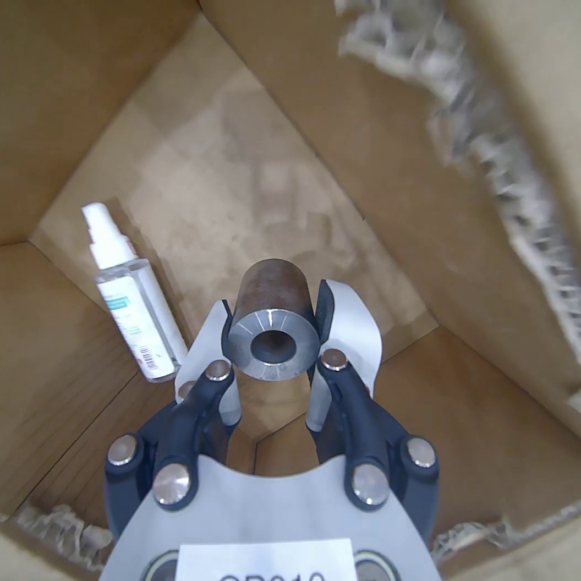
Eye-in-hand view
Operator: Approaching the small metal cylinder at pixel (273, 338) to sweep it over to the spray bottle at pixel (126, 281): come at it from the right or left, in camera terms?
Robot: Right
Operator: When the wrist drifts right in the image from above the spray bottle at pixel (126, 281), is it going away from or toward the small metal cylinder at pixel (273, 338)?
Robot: Toward
